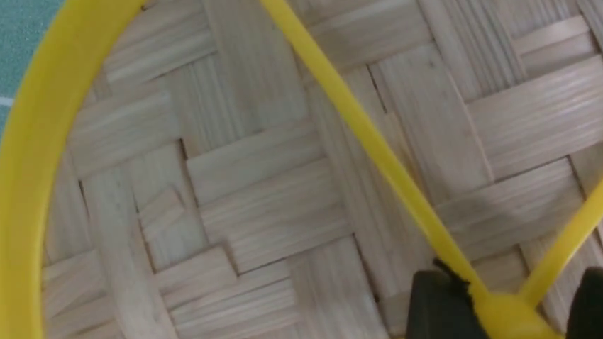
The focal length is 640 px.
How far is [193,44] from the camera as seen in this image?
0.14 metres

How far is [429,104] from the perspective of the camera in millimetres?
133

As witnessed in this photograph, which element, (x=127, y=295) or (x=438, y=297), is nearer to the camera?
(x=438, y=297)

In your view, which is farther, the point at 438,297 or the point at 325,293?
the point at 325,293

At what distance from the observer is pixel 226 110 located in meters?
0.14

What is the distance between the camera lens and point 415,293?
0.11m

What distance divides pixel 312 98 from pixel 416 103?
21mm

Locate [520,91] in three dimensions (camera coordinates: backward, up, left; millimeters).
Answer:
(-132, 16, -44)

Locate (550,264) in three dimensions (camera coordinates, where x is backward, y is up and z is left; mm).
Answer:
(-130, -19, -49)

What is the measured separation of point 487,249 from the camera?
0.440ft

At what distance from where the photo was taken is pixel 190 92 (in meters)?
0.14

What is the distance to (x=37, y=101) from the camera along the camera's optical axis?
5.43 inches

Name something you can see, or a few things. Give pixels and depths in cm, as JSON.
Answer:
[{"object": "yellow hub", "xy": [516, 333], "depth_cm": 12.2}, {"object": "lid", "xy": [247, 179], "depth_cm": 13.6}]

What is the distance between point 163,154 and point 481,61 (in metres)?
0.07

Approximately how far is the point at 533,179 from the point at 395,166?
0.03 m

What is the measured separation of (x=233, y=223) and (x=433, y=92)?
0.164 feet

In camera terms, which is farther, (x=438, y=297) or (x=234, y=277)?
(x=234, y=277)

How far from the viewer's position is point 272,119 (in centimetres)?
13.5
